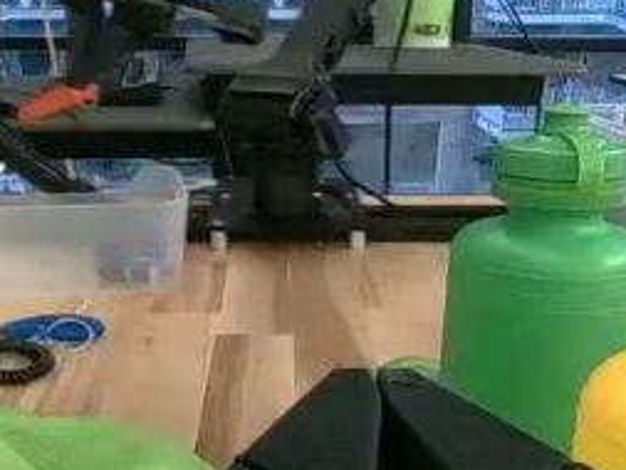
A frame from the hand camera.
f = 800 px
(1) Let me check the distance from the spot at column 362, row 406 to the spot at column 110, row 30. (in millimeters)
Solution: 548
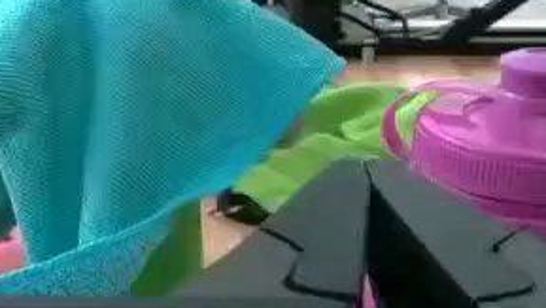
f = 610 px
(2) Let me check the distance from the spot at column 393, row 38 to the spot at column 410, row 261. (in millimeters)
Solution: 656
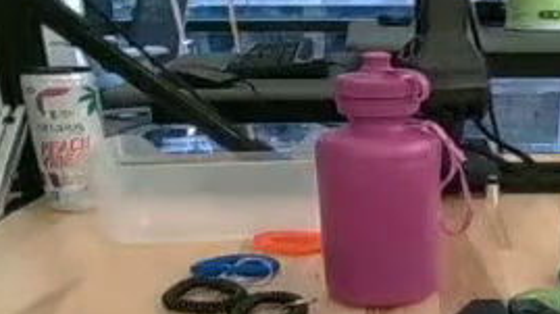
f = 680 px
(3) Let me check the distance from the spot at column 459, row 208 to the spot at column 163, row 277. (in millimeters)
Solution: 281
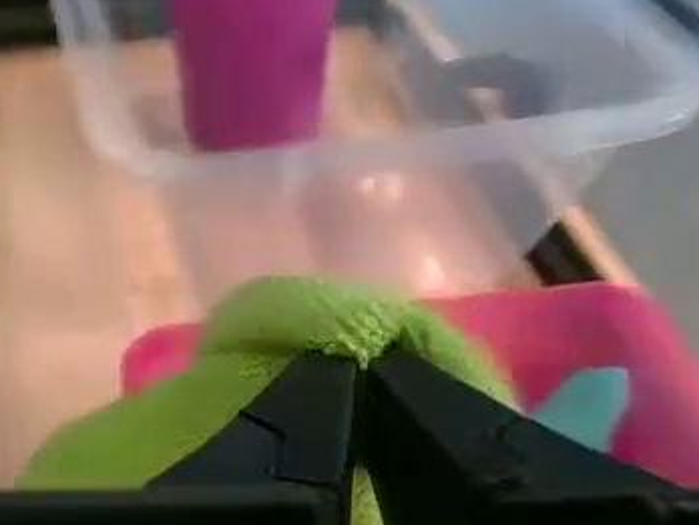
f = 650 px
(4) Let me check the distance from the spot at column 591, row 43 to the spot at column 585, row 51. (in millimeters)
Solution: 4
